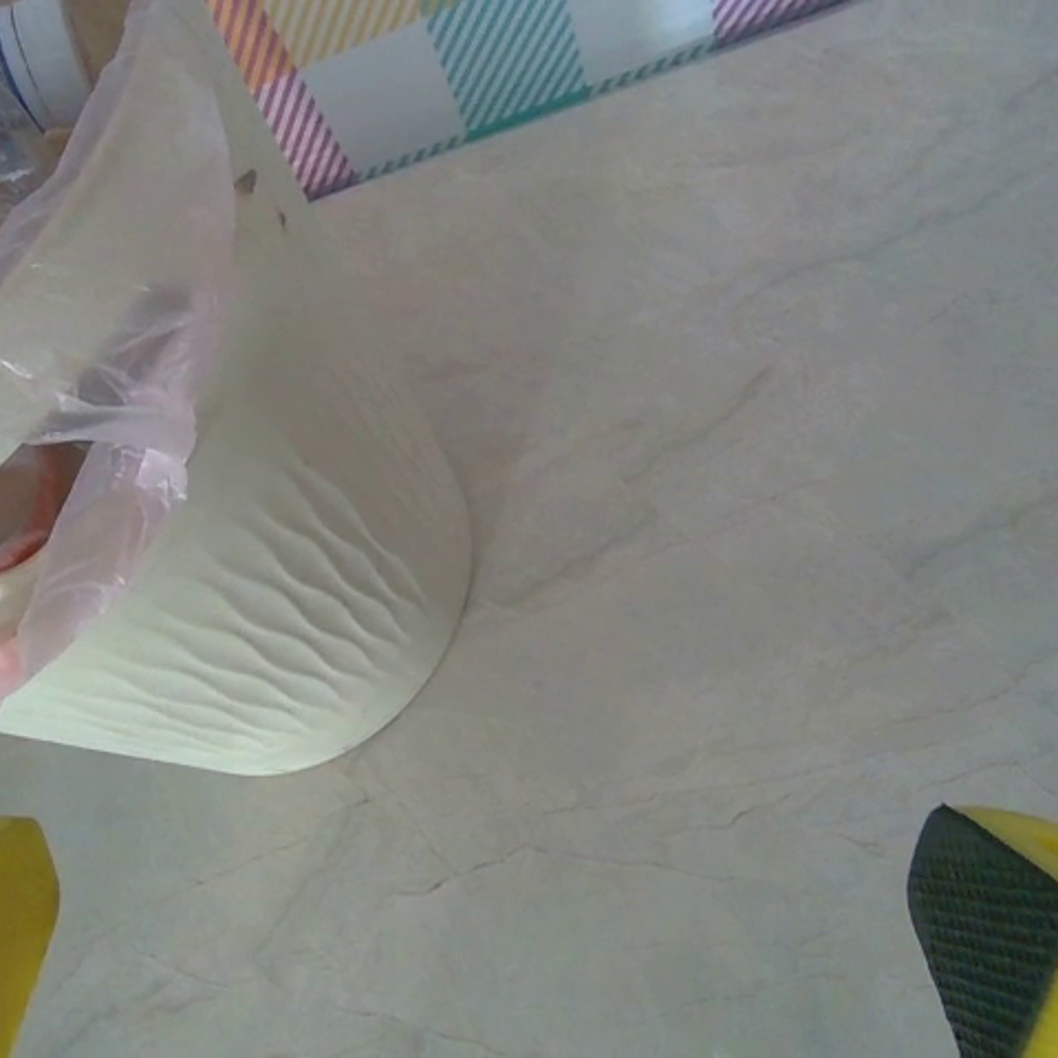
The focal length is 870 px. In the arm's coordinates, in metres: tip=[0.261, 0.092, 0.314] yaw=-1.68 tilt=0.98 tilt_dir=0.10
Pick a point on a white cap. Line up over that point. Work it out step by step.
White cap: at (45, 65)
Spot straight below the gripper: (703, 952)
Error right in the image: about -0.126 m
Error up in the image: about 0.211 m
Image right, in the arm's axes = (cos(yaw), sin(yaw)) = (cos(-1.68), sin(-1.68)) = (-0.109, -0.994)
Image up, in the arm's axes = (-sin(yaw), cos(yaw)) = (0.994, -0.109)
Move = error right * image right + error up * image up = -0.126 * (-0.109, -0.994) + 0.211 * (0.994, -0.109) = (0.223, 0.102) m
New position = tip + move = (0.261, 0.092) + (0.223, 0.102) = (0.484, 0.194) m
Length of the move = sqrt(0.223^2 + 0.102^2) = 0.245 m
Lined up to begin with (within 0.02 m)? 0.245 >= 0.02, so no
